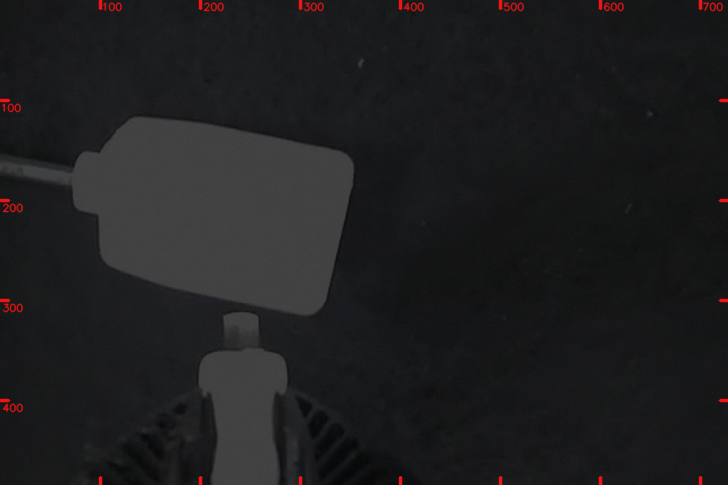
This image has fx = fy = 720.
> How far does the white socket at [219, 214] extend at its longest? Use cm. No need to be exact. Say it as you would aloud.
six centimetres
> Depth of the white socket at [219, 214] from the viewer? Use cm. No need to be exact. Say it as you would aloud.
fourteen centimetres
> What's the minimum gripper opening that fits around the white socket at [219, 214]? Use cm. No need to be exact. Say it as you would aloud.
three centimetres
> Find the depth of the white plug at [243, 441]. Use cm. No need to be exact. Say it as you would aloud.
twelve centimetres
